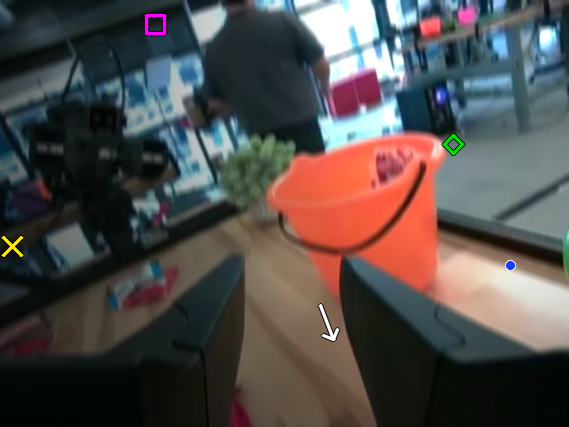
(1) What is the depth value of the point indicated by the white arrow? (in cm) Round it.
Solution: approx. 35 cm
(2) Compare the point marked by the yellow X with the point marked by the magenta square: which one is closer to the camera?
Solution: the point marked by the yellow X
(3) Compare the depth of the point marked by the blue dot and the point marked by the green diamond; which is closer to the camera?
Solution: the point marked by the blue dot
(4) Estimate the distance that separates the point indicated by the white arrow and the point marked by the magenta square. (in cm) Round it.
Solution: approx. 432 cm
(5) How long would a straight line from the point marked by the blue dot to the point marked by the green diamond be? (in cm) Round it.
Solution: approx. 314 cm
